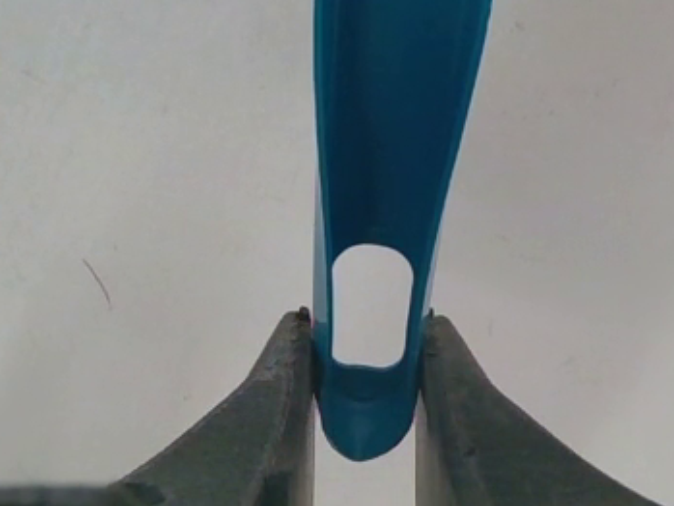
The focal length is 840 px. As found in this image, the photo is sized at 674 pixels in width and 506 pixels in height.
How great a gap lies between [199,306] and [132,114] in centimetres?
5.5

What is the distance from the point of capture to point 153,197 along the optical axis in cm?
21.6

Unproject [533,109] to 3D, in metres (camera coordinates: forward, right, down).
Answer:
(0.241, 0.058, -0.042)

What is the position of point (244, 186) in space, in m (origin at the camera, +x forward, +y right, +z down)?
(0.223, -0.024, -0.018)

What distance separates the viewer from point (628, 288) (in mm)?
275

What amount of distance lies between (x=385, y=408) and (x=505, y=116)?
0.451 feet

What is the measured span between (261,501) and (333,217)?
2.01 inches

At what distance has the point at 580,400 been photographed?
28.4 cm

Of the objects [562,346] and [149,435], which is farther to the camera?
[562,346]

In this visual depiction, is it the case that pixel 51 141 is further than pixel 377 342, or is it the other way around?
pixel 51 141

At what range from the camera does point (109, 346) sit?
22.6 cm

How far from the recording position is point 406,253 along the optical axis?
0.12 m

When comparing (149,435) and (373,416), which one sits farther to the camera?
(149,435)

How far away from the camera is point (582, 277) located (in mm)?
267

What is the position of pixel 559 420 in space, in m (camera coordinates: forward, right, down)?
(0.284, 0.077, 0.057)

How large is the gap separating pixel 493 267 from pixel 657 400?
0.09 metres

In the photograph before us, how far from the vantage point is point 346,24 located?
0.340 ft

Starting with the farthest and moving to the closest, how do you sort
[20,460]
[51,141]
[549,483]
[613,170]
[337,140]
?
[613,170] → [20,460] → [51,141] → [337,140] → [549,483]

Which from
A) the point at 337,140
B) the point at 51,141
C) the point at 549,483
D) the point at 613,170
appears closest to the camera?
the point at 549,483

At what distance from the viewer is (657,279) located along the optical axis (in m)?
0.28

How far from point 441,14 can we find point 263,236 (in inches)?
5.23

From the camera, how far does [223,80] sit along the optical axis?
21.2 centimetres

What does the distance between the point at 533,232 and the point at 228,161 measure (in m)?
0.10
